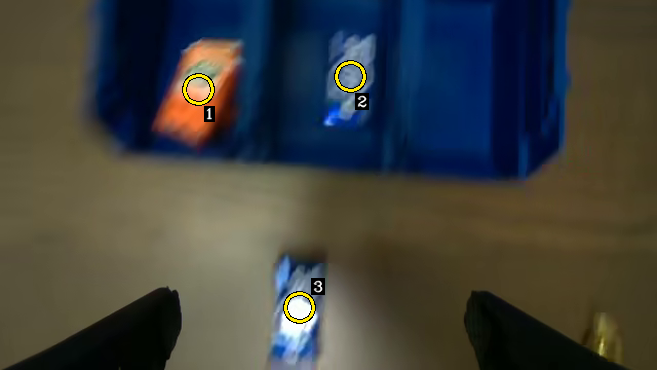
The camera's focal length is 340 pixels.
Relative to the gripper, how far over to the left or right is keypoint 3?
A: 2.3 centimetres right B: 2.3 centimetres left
B
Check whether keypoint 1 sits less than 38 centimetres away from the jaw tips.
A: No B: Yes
B
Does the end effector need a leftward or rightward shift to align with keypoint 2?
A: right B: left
A
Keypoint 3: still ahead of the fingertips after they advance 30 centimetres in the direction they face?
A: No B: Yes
A
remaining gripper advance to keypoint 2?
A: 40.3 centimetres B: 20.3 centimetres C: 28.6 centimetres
B
